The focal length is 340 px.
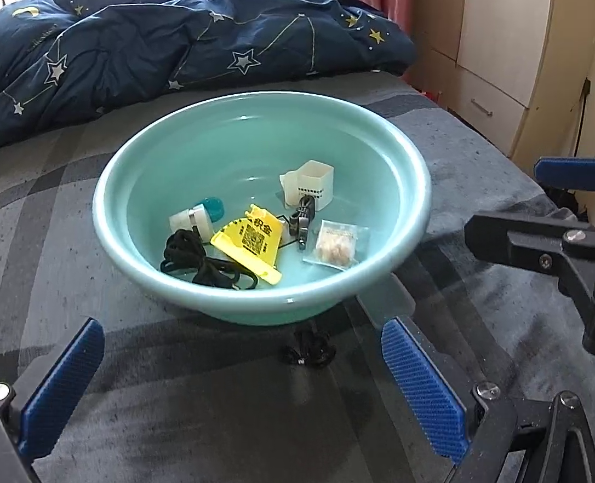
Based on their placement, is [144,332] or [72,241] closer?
[144,332]

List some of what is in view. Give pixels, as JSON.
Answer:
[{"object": "black cord", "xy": [192, 260]}]

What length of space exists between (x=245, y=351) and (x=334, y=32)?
0.560 metres

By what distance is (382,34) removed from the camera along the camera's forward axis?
1.886 ft

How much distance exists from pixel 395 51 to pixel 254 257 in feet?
1.874

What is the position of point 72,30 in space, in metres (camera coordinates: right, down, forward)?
(-0.365, -0.358, 0.390)

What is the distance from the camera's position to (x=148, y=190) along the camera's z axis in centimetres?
29.2

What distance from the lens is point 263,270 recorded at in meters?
0.271

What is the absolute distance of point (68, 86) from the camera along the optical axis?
422mm

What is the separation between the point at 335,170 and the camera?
0.353 meters

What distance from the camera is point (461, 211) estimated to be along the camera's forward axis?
1.157ft

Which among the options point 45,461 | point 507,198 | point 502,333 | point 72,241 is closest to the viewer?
point 45,461

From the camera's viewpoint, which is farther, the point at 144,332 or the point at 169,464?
the point at 144,332

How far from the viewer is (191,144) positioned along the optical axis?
1.091 ft

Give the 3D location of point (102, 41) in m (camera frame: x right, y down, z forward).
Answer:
(-0.329, -0.352, 0.439)

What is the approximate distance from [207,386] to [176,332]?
54mm

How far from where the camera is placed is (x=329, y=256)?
29.3 centimetres

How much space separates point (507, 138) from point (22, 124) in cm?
133.1
